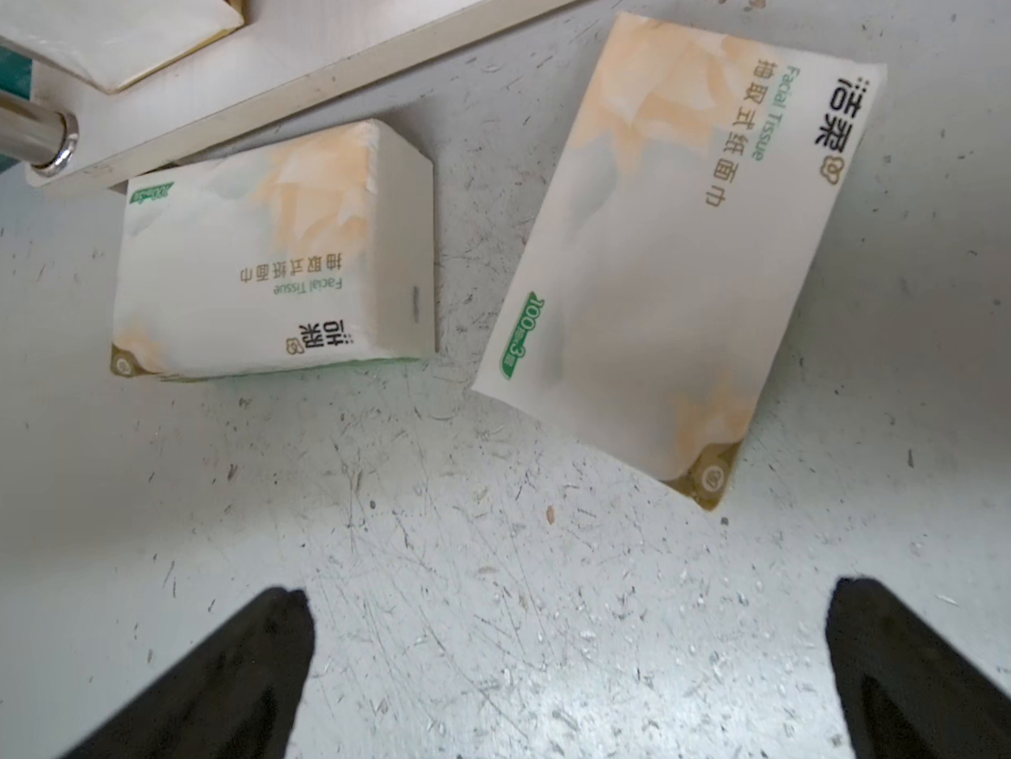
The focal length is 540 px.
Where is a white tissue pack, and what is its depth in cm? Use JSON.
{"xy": [715, 134], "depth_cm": 17.7}
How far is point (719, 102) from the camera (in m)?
0.178
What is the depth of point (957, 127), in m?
0.207
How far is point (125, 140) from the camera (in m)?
0.249
